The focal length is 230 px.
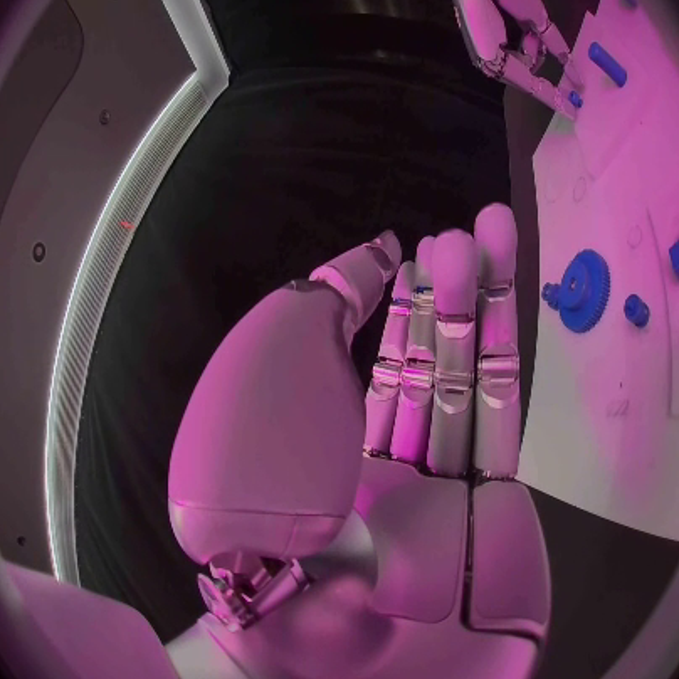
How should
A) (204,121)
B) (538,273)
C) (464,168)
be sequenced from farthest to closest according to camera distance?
(204,121) → (464,168) → (538,273)

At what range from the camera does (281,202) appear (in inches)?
25.41

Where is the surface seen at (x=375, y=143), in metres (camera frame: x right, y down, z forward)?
(0.113, -0.499, 0.617)

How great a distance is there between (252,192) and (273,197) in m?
0.090

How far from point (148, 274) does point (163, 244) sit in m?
0.116

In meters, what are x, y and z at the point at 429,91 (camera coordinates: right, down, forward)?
(0.330, -0.733, 0.606)

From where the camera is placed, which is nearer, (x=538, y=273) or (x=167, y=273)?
(x=538, y=273)

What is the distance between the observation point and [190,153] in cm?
80.6

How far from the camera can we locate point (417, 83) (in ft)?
2.053

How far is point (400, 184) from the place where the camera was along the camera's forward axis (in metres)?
0.577

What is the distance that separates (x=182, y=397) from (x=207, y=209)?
535mm

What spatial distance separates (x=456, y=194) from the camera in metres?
0.534

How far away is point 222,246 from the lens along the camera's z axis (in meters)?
0.662

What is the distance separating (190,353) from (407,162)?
81.0 centimetres

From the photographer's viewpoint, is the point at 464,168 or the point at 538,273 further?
the point at 464,168

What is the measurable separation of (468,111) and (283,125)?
2.289 feet

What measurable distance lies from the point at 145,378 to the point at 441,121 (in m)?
1.249

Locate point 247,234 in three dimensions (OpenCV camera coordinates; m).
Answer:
(-0.287, -0.259, 0.650)

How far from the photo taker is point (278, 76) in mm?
794

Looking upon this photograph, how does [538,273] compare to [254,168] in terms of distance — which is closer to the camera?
[538,273]

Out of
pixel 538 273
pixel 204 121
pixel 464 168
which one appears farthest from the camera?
pixel 204 121

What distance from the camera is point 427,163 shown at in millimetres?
567

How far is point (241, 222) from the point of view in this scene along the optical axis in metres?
0.664
